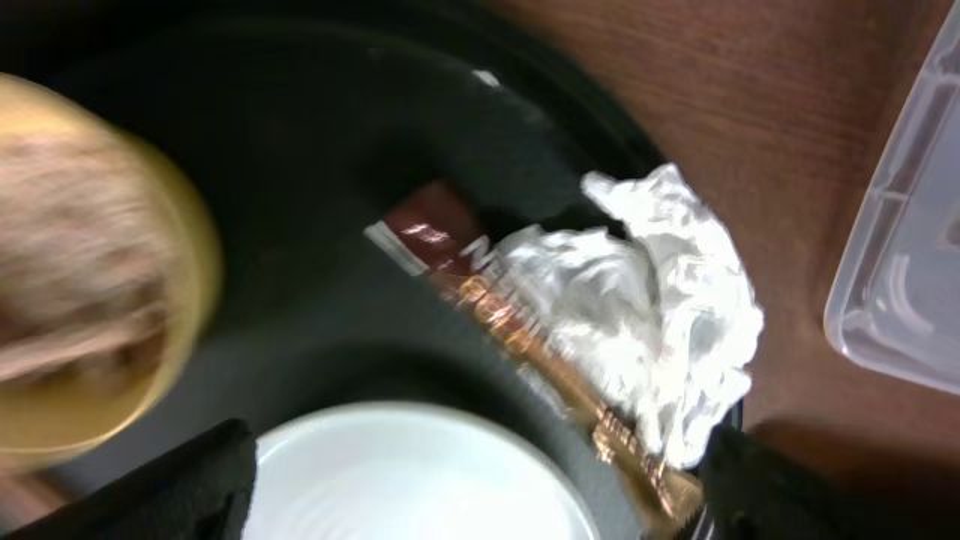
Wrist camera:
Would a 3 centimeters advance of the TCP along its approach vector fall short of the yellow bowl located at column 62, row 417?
Yes
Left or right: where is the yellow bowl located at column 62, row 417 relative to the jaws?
Left
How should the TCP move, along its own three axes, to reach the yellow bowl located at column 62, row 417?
Left 14.3 centimeters, down 4.5 centimeters and forward 5.7 centimeters
